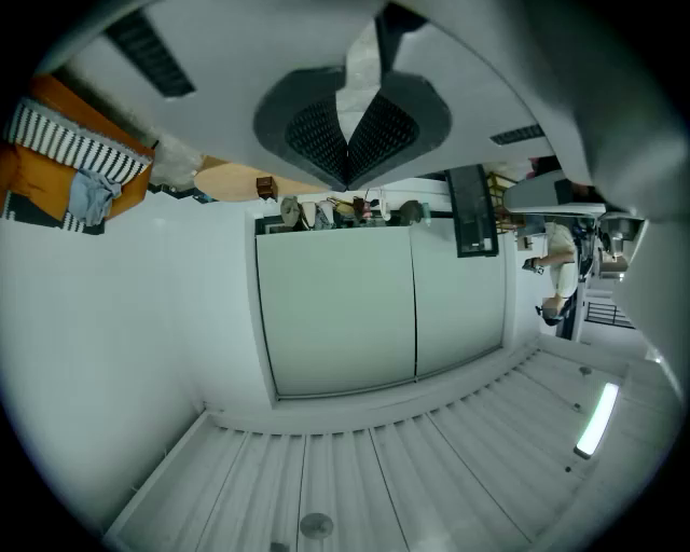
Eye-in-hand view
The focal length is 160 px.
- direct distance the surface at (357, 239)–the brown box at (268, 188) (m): 1.04
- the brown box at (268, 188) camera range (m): 0.94
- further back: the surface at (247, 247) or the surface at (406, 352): surface at (406, 352)
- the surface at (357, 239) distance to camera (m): 1.74
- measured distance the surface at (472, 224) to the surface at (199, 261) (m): 2.69
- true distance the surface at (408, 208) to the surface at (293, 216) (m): 1.23
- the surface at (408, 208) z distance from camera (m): 1.70
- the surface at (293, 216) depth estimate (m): 1.49
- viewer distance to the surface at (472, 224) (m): 1.22
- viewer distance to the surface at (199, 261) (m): 1.37
